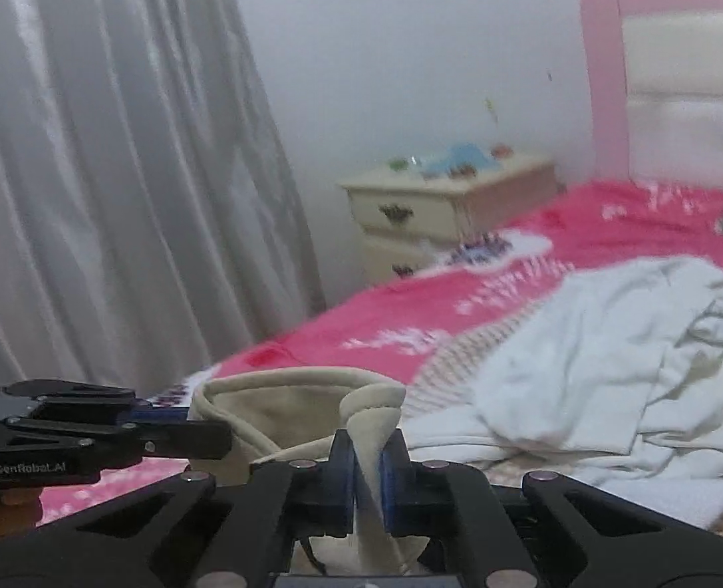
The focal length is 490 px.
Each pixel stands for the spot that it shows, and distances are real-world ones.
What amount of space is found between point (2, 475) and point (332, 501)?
0.163m

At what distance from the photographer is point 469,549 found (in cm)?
6.2

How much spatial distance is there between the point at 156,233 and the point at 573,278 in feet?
3.901

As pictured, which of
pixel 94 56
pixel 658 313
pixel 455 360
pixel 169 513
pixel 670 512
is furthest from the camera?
pixel 94 56

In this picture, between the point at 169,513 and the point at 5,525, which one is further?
the point at 5,525

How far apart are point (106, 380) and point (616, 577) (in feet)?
4.915

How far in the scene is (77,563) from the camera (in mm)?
52

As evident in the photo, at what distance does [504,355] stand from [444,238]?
0.798m

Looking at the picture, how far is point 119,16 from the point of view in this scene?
113.0 cm

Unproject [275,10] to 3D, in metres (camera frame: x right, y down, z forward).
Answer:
(-0.266, -0.883, 1.353)

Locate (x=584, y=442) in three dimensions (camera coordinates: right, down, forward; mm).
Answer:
(155, 101, 308)

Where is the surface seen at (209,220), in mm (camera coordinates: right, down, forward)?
(-433, -213, 1365)

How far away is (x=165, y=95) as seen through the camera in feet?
4.042

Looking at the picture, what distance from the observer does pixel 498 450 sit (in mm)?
365

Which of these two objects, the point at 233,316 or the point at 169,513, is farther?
the point at 233,316

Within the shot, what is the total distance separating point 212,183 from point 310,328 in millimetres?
826

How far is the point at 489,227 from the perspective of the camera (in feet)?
3.751

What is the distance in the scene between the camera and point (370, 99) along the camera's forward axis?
1482mm

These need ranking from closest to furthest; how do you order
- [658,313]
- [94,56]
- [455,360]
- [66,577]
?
[66,577] → [658,313] → [455,360] → [94,56]

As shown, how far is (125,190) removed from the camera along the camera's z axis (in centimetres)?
125.3

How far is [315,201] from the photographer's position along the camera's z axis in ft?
5.129

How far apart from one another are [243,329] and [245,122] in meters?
0.619

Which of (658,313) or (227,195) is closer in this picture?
(658,313)
